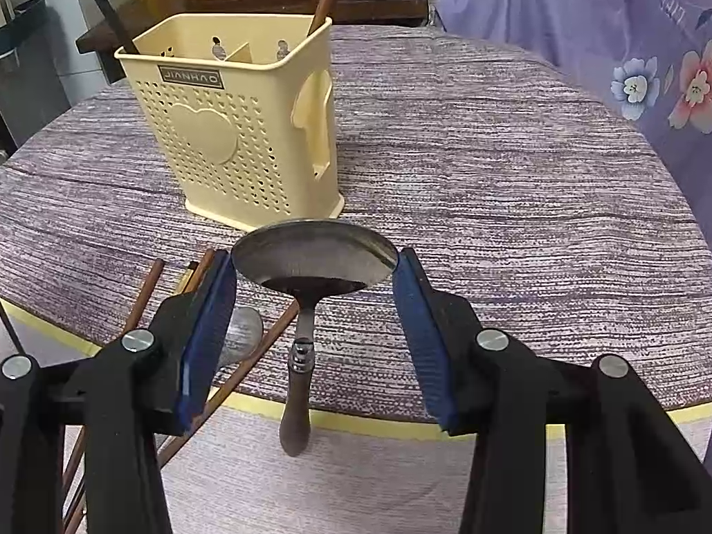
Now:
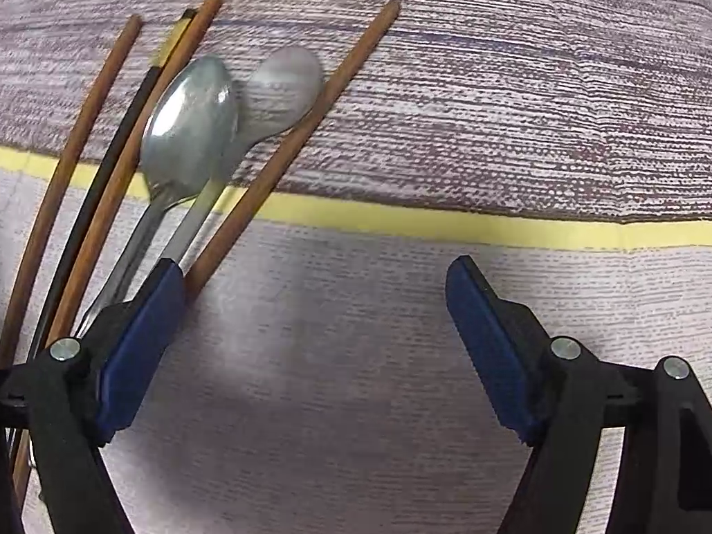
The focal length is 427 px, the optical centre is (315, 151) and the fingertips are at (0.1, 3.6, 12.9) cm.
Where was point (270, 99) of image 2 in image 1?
[235, 339]
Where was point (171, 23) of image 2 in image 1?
[182, 268]
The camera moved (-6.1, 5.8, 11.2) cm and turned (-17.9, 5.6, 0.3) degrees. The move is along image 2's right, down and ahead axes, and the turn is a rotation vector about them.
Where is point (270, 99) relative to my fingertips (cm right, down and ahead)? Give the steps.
In image 1: (235, 339)
Lens distortion: too large to triangulate
Depth by eye: about 15.6 cm
Right of the camera = (x - centre x) * depth / focal length = (270 - 315) * 15.6 / 427 = -1.6 cm
Down from the camera = (y - centre y) * depth / focal length = (99 - 151) * 15.6 / 427 = -1.9 cm
From the fingertips = (right, down, depth) - fingertips = (-1.6, -1.9, 15.6) - (0.1, 3.6, 12.9) = (-1.7, -5.5, 2.7) cm
Between the fingers? no
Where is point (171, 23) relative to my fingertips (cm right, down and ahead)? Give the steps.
In image 1: (182, 268)
Lens distortion: too large to triangulate
Depth by eye: about 20.2 cm
Right of the camera: about -7.3 cm
Down from the camera: about -6.5 cm
From the fingertips = (right, down, depth) - fingertips = (-7.3, -6.5, 20.2) - (0.1, 3.6, 12.9) = (-7.4, -10.1, 7.3) cm
Between the fingers? no
